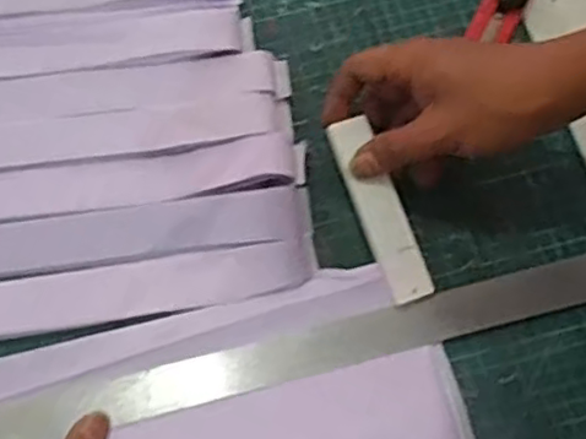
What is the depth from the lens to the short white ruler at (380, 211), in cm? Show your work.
Opposite edges: (343, 121), (415, 301)
Physical span across the view ≈ 12.0 cm
Span in pixels = √((415 - 343)² + (301 - 121)²) = 194 px
Focal length ≈ 740 px
Distance from the camera = focal length × physical span / span in pixels = 740 × 12.0 / 194 = 45.8 cm
